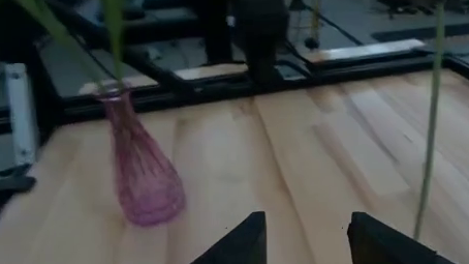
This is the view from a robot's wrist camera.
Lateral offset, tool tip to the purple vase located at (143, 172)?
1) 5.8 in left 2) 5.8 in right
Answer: 1
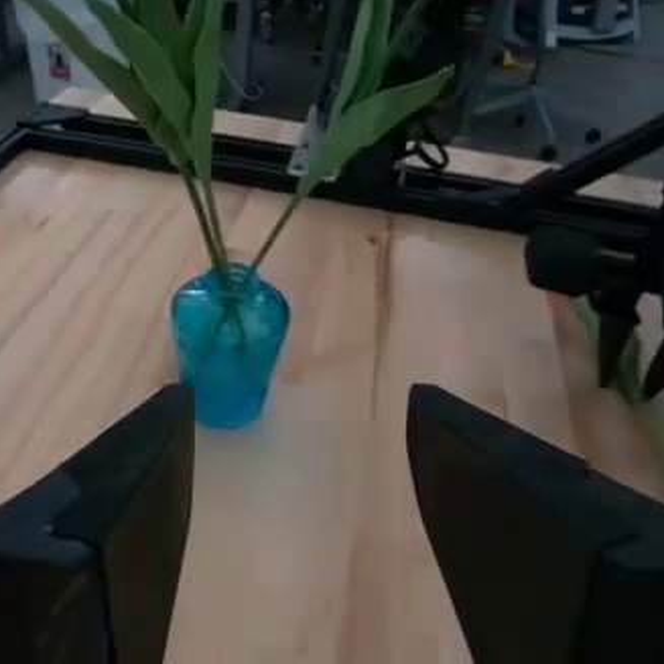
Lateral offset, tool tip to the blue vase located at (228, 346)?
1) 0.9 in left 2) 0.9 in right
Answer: 1
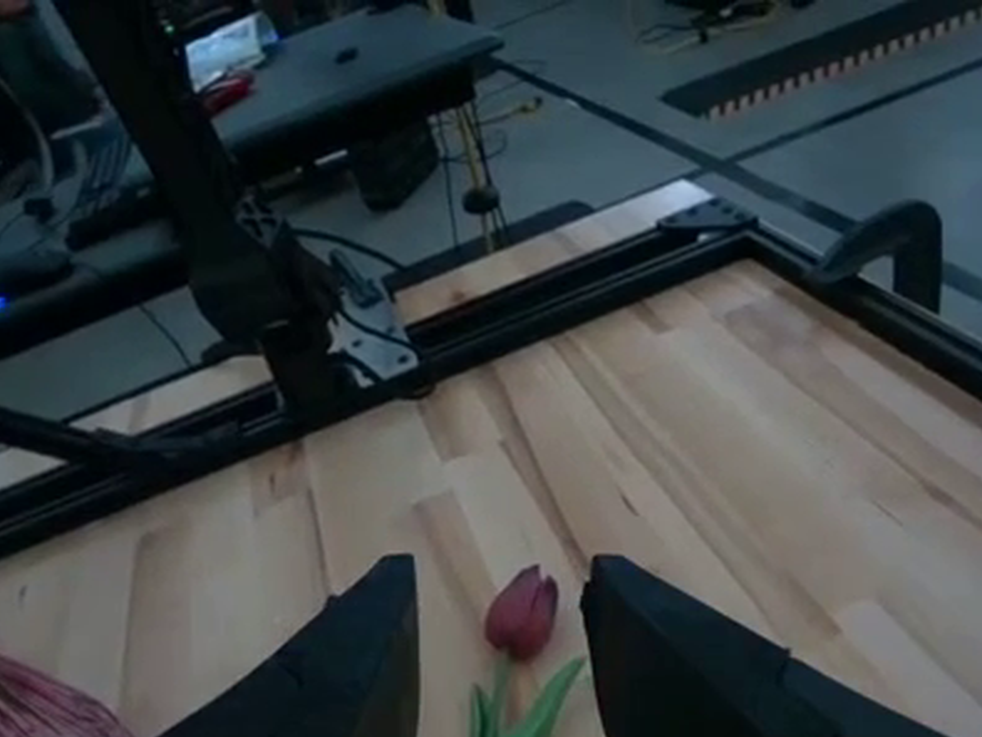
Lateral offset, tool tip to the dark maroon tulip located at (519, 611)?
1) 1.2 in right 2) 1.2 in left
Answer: 1
